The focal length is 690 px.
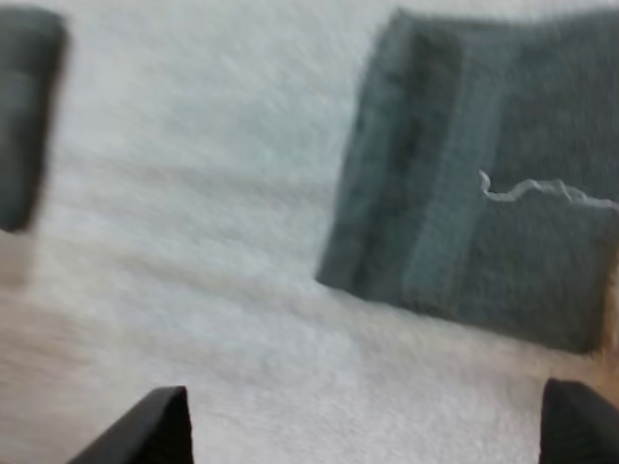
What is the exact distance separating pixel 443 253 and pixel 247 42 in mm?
184

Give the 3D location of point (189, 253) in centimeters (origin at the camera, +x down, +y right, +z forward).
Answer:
(1.3, -7.6, 43.8)

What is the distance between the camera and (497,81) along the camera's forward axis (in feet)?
1.147

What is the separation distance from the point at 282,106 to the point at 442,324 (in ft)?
0.526

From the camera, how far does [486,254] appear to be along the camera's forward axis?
0.342 m

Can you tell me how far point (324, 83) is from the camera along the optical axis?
0.401 m

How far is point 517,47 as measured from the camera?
347 millimetres

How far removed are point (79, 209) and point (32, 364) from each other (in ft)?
0.373

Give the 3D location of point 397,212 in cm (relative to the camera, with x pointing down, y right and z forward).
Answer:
(-1.1, 4.7, 36.8)

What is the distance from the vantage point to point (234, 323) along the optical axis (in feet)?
1.364

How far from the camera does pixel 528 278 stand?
0.331 m

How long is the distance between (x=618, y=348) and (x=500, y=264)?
64 millimetres

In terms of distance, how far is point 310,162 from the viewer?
40.1cm

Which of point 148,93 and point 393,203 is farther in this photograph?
point 148,93

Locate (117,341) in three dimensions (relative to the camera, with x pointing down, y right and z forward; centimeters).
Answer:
(7.2, -12.5, 45.8)

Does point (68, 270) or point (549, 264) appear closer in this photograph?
point (549, 264)

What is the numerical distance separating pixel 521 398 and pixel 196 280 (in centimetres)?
20.6

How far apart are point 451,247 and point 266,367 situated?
0.130 m

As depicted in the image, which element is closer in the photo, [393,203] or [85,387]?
[393,203]

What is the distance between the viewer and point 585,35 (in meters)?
0.331

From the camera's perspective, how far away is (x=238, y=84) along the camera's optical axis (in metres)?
0.432
